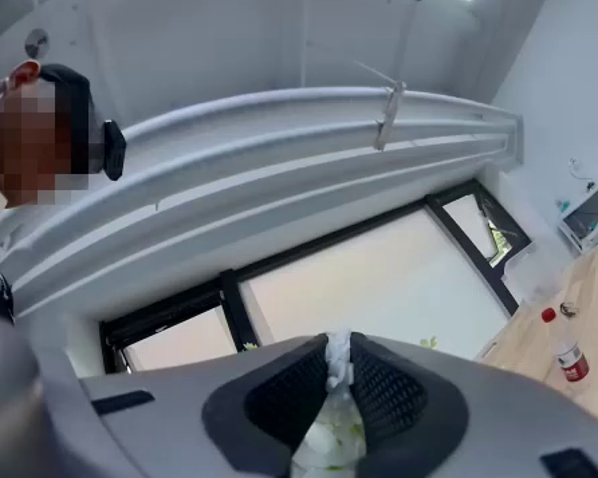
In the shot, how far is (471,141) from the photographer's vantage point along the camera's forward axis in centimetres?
140.4

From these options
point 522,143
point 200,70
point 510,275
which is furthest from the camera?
point 522,143

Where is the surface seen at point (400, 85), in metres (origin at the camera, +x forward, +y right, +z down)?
(0.746, 0.455, -0.756)

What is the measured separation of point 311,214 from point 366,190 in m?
0.388

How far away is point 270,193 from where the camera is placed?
3.734 feet

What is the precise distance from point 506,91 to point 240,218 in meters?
3.294

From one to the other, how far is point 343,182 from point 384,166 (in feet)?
1.229

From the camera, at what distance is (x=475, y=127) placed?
4.063 ft

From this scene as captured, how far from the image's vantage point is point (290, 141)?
0.890 m

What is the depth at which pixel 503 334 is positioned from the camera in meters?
0.597

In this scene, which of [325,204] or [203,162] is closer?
[203,162]

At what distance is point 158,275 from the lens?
0.934 metres

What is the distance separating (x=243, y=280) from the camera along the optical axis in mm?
1229

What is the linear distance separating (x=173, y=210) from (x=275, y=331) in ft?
2.698

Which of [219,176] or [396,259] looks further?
[396,259]

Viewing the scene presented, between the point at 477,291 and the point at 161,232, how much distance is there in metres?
2.077

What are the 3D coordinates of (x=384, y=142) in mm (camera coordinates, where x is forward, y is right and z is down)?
(1037, 480, -572)

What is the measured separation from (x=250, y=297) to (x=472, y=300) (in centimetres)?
152.3

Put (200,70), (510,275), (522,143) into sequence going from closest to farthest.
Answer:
(510,275)
(200,70)
(522,143)

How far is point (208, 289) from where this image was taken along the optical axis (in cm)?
113.0

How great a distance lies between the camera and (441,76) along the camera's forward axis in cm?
173.4

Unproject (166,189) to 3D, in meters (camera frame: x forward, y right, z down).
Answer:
(0.810, -0.569, -0.203)

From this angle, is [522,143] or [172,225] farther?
[522,143]
